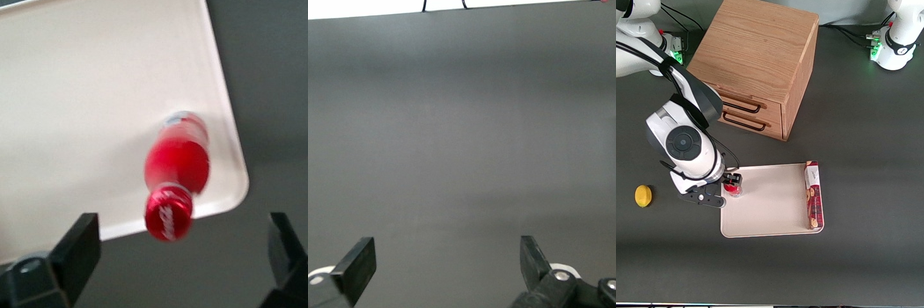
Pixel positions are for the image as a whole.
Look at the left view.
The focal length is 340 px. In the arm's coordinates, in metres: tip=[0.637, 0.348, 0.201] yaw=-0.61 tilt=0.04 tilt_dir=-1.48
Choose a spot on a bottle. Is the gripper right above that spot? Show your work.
Bottle: pixel (175, 176)
Spot straight below the gripper: (184, 167)
Gap right in the image ≈ -0.006 m
Gap up in the image ≈ -0.005 m
Image right, in the arm's axes = (cos(yaw), sin(yaw)) = (cos(-0.61), sin(-0.61)) = (0.820, -0.573)
Image up, in the arm's axes = (-sin(yaw), cos(yaw)) = (0.573, 0.820)
Move = gap right × image right + gap up × image up = -0.006 × (0.820, -0.573) + (-0.005) × (0.573, 0.820) = (-0.008, -0.001) m
Goal = tip + move = (0.637, 0.348) + (-0.008, -0.001) = (0.629, 0.347) m
Length of the move = √((-0.008)² + (-0.001)²) = 0.008 m
Lined up (within 0.02 m)? 0.008 < 0.02, so yes
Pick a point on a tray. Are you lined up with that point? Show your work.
Tray: pixel (74, 97)
Spot straight below the gripper: (184, 167)
Gap right in the image ≈ -0.119 m
Gap up in the image ≈ 0.033 m
Image right, in the arm's axes = (cos(yaw), sin(yaw)) = (cos(-0.61), sin(-0.61)) = (0.820, -0.573)
Image up, in the arm's axes = (-sin(yaw), cos(yaw)) = (0.573, 0.820)
Move = gap right × image right + gap up × image up = -0.119 × (0.820, -0.573) + 0.033 × (0.573, 0.820) = (-0.079, 0.095) m
Goal = tip + move = (0.637, 0.348) + (-0.079, 0.095) = (0.558, 0.443) m
Length of the move = √((-0.079)² + 0.095²) = 0.124 m
Lined up (within 0.02 m)? 0.124 ≥ 0.02, so no
